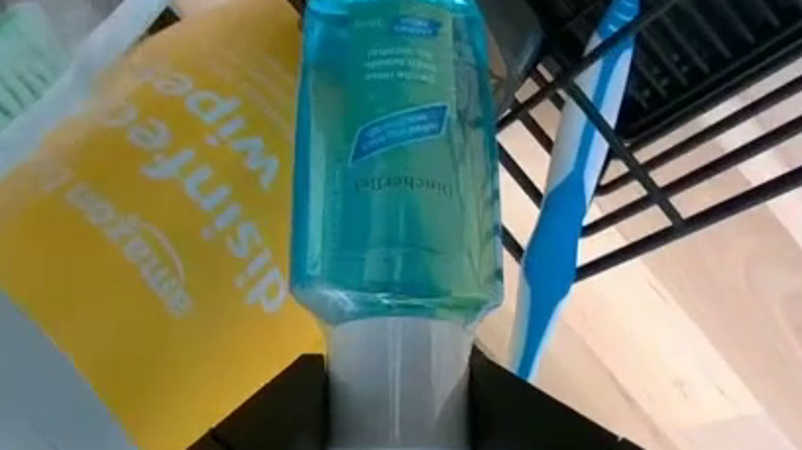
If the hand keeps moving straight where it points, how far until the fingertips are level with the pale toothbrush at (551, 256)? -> Around 40 mm forward.
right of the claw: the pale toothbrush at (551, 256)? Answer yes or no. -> Yes.
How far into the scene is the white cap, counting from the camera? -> I'd estimate 92 mm.
